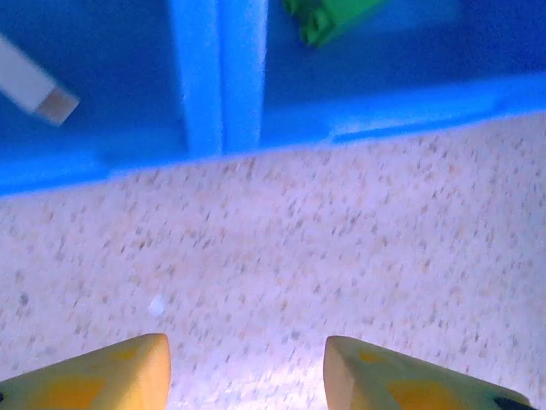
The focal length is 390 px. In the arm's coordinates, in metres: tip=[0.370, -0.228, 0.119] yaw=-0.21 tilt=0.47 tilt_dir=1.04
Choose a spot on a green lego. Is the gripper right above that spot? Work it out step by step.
Green lego: at (328, 3)
Spot straight below the gripper: (214, 275)
Error right in the picture ≈ 0.045 m
Error up in the picture ≈ 0.121 m
Picture right, in the arm's axes = (cos(yaw), sin(yaw)) = (cos(-0.21), sin(-0.21)) = (0.978, -0.208)
Picture up, in the arm's axes = (-sin(yaw), cos(yaw)) = (0.208, 0.978)
Move = error right × picture right + error up × picture up = 0.045 × (0.978, -0.208) + 0.121 × (0.208, 0.978) = (0.069, 0.109) m
New position = tip + move = (0.370, -0.228) + (0.069, 0.109) = (0.439, -0.119) m
Distance to move = √(0.069² + 0.109²) = 0.129 m
Lined up (within 0.02 m)? 0.129 ≥ 0.02, so no
